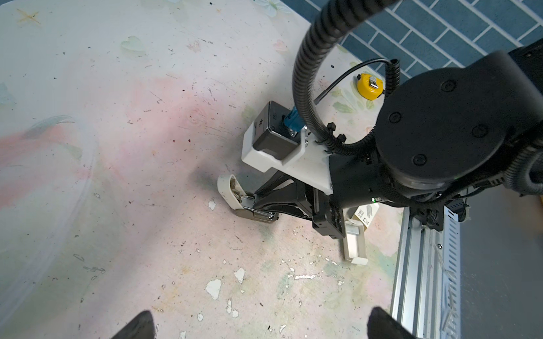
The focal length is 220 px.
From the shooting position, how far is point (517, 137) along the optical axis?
0.352ft

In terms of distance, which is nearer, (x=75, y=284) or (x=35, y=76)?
(x=75, y=284)

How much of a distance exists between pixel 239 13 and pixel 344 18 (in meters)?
0.537

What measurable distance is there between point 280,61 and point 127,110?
1.041ft

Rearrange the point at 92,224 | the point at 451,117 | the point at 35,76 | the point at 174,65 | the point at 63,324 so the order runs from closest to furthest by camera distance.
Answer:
the point at 451,117, the point at 63,324, the point at 92,224, the point at 35,76, the point at 174,65

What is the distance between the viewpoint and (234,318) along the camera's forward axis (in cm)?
24.8

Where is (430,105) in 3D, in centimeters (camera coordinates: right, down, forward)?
(8.1, -3.0, 12.2)

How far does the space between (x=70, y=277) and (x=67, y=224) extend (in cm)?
5.5

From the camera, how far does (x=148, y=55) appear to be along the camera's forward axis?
1.236ft

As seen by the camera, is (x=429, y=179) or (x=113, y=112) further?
(x=113, y=112)

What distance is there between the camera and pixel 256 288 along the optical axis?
272mm

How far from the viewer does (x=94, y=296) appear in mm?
210

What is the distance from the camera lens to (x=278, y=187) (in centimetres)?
25.4

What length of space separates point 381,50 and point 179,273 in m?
0.706

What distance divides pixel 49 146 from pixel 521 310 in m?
0.816

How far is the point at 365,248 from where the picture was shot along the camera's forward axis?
36.3 centimetres

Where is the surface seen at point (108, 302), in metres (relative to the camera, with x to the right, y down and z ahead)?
(-0.170, 0.130, 0.212)

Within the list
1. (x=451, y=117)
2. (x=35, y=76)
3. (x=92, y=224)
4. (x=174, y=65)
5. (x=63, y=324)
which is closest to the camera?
(x=451, y=117)

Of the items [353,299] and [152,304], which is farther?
[353,299]

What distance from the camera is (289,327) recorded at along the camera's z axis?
0.872 ft

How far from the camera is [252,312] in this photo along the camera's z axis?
0.258 metres

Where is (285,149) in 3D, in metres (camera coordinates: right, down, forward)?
(0.010, -0.013, 0.175)

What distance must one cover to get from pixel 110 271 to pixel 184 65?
12.63 inches
